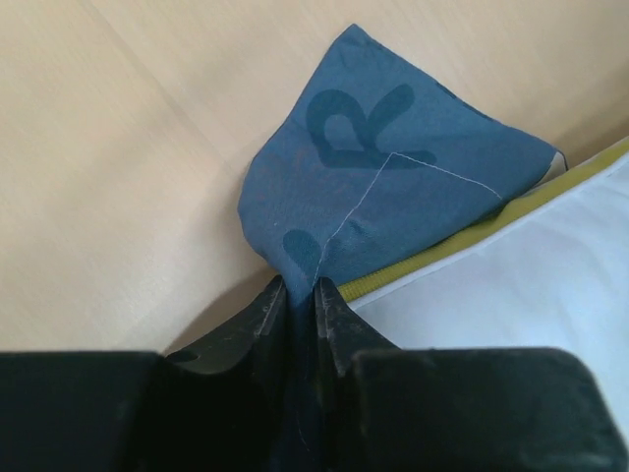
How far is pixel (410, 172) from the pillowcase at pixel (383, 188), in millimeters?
Roughly 16 mm in a straight line.

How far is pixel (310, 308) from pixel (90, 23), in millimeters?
Roughly 146 mm in a straight line.

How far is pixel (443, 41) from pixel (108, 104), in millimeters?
Roughly 153 mm in a straight line.

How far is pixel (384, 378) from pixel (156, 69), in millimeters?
Roughly 171 mm in a straight line.

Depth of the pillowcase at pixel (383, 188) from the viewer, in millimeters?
Estimated at 172 mm.

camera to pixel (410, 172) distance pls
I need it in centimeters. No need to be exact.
That's 18 cm.

